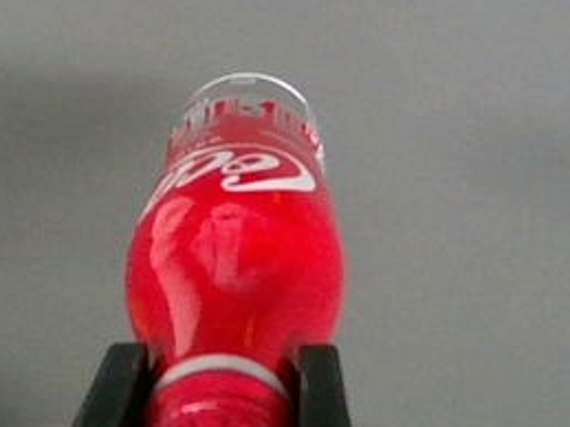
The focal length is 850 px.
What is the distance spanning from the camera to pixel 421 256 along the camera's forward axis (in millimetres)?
589

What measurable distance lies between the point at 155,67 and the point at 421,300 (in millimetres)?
244

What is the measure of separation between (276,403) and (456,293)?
0.476 meters

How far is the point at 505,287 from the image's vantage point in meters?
0.602

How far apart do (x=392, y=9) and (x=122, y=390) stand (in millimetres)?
422

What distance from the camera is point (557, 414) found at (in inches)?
25.46

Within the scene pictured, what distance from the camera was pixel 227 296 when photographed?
161 millimetres

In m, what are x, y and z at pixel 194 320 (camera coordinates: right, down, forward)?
(-0.016, 0.019, 0.157)

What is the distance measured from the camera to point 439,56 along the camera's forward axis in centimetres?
53.2

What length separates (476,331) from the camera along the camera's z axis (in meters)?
0.615

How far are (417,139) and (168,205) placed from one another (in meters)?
0.387

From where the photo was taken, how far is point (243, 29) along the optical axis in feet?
1.706

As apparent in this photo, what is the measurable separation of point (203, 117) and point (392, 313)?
385 millimetres

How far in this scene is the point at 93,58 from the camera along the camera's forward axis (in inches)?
20.61

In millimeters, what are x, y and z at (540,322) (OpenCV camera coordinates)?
(179, 75, 614)

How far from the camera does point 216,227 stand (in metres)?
0.176

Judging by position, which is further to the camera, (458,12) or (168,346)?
(458,12)

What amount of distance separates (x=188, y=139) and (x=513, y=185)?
38.7 cm

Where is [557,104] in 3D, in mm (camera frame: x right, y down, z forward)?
(177, -71, 549)
